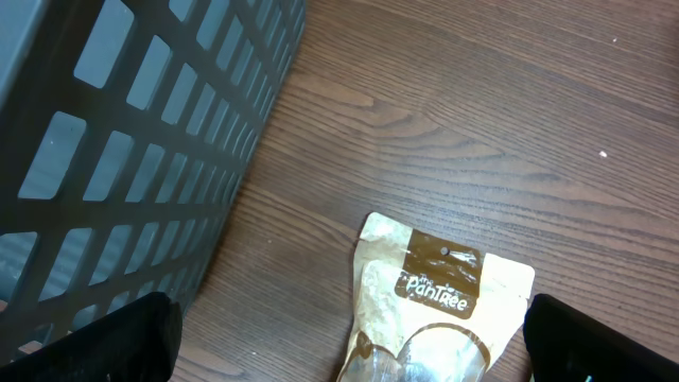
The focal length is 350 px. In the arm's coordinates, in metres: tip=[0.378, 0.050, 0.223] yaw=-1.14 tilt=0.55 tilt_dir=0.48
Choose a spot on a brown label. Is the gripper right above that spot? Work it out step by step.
Brown label: at (439, 280)
Going straight down, the gripper lands at: (348, 251)
Error right in the picture ≈ 0.081 m
Error up in the picture ≈ -0.023 m
Picture right, in the arm's axes = (cos(yaw), sin(yaw)) = (cos(-1.14), sin(-1.14)) = (0.418, -0.909)
Picture up, in the arm's axes = (-sin(yaw), cos(yaw)) = (0.909, 0.418)
Move = error right * picture right + error up * picture up = 0.081 * (0.418, -0.909) + (-0.023) * (0.909, 0.418) = (0.013, -0.083) m
Target = tip + move = (0.378, 0.050) + (0.013, -0.083) = (0.391, -0.033) m
Length of the move = sqrt(0.013^2 + (-0.083)^2) = 0.084 m
Lined up (within 0.02 m)? 0.084 >= 0.02, so no
